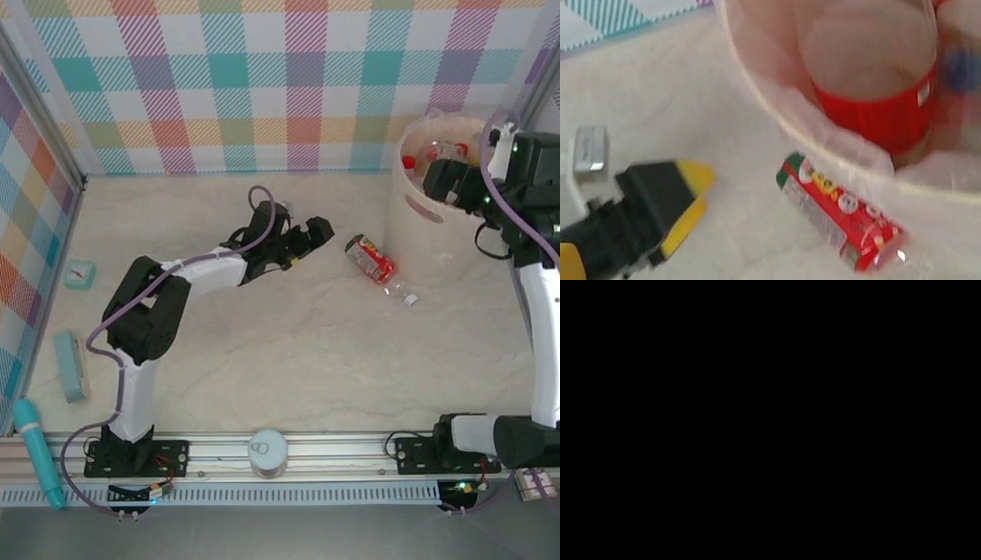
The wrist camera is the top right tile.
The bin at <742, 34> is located 14.0 centimetres from the end effector's fingertips.
